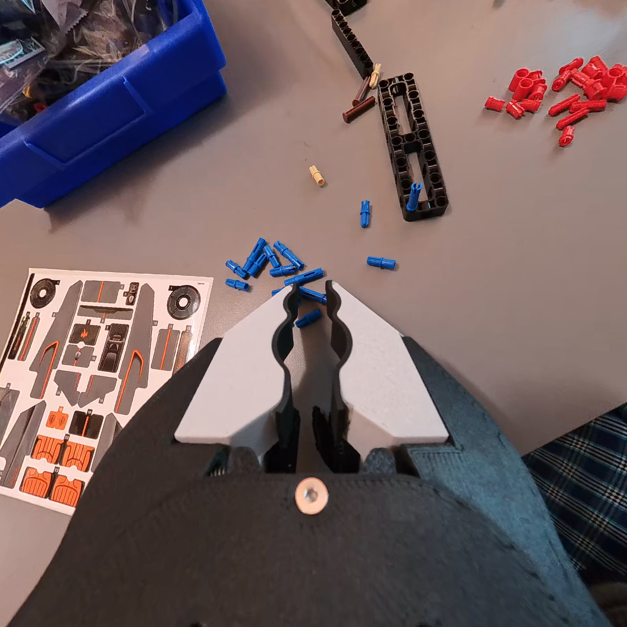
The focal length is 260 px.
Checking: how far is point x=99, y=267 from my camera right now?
About 19.7 cm from the camera.

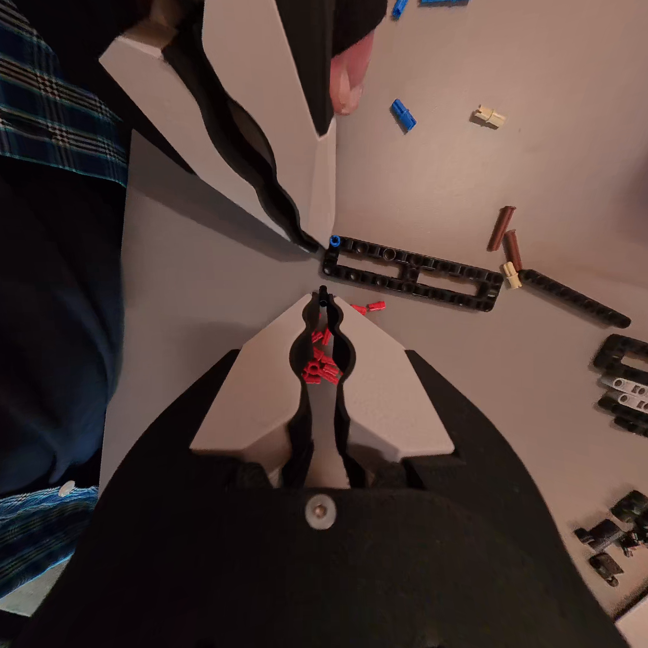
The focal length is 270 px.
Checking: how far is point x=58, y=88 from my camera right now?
About 12.7 cm from the camera.

